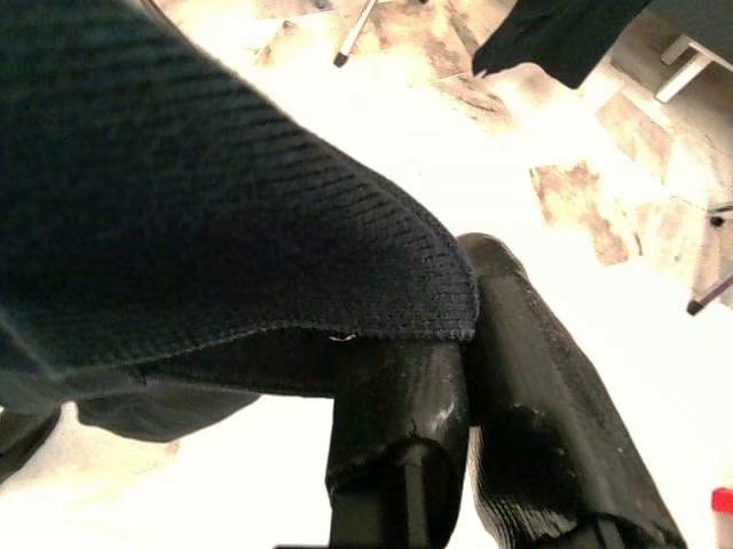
The camera is separated from point 630,257 by 1.118 m.
Measured point to point, point 388,18 and point 138,460 are 1.193 m apart.
Between point 237,493 and point 387,46, the one that comes first in depth is point 237,493.
The extra depth of point 388,18 over point 262,450 is 0.528 m.
